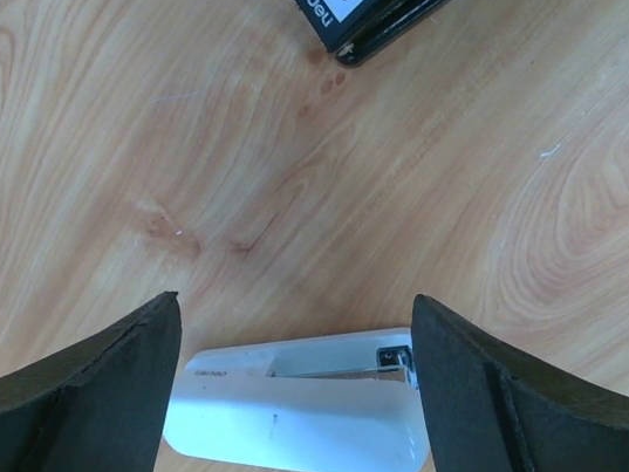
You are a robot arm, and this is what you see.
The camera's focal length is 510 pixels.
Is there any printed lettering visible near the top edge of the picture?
Yes, some printed lettering is visible there.
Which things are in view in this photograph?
A white stapler, a black item with a white label, two dark gripper fingers and a wood-grain surface
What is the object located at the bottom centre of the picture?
A white stapler
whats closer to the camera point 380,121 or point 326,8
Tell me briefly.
Should be point 326,8.
